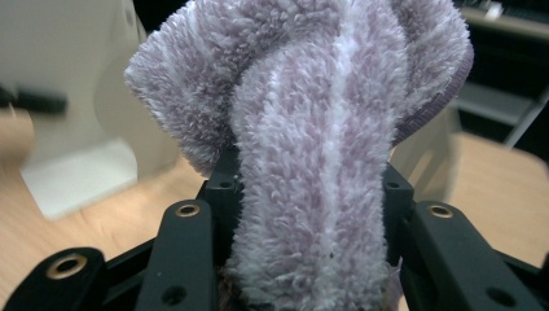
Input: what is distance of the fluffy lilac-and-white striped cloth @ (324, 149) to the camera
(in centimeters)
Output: 6.8 centimeters
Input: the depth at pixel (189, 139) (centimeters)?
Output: 9.1 centimeters
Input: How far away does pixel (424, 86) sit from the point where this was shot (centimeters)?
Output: 8.5 centimeters
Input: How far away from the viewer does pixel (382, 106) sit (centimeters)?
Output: 7.2 centimeters
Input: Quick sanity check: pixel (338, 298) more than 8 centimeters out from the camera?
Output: No
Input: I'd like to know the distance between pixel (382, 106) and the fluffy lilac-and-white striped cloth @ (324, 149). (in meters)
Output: 0.019 meters
